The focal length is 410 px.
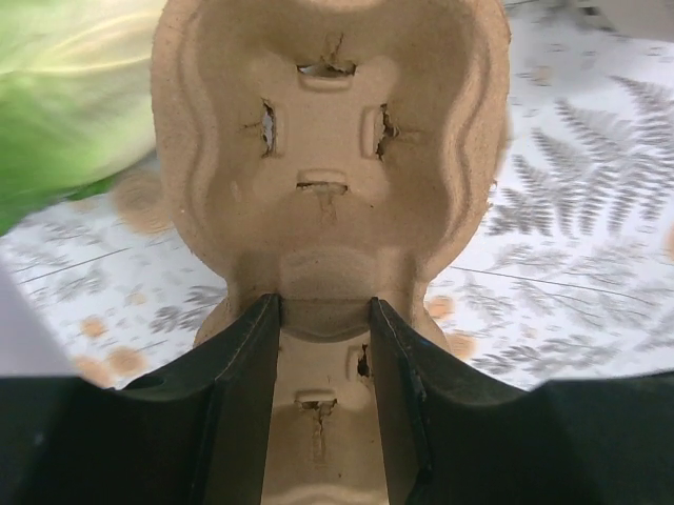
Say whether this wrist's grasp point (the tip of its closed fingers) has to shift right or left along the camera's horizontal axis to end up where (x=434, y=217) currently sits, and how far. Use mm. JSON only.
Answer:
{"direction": "right", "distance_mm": 38}

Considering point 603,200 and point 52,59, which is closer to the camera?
point 52,59

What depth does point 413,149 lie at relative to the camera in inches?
5.83

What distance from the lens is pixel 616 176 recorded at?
25.4 cm

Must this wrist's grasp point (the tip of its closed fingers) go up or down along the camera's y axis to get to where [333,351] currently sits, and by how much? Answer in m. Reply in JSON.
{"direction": "down", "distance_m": 0.021}

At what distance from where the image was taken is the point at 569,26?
8.61 inches

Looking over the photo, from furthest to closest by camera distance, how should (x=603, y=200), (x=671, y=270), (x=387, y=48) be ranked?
(x=671, y=270) > (x=603, y=200) > (x=387, y=48)

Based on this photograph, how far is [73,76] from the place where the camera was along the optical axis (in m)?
0.157

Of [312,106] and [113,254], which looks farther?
[113,254]

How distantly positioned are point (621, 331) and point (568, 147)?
156mm

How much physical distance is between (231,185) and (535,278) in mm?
231

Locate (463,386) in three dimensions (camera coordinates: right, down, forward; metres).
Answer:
(0.024, 0.023, 0.072)

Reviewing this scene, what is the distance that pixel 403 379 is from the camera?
8.0 centimetres

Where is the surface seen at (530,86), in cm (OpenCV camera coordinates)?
(11.4, -9.6, 23.2)

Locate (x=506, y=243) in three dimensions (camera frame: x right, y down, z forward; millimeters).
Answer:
(119, -9, 276)

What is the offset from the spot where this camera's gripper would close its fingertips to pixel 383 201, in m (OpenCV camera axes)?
(0.023, -0.039, 0.010)

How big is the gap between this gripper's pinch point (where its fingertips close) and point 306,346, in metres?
0.024

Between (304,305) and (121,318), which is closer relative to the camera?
(304,305)

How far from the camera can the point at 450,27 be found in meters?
0.124

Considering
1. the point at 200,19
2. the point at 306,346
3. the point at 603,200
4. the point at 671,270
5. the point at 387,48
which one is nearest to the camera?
the point at 200,19

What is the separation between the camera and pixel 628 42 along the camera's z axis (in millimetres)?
222

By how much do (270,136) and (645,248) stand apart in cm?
26.6

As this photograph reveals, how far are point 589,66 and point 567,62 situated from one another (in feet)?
0.043

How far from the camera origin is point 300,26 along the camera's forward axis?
0.131m

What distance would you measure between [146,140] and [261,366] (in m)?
0.128

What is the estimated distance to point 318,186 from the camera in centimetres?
16.4

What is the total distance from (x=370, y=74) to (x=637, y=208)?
218 millimetres
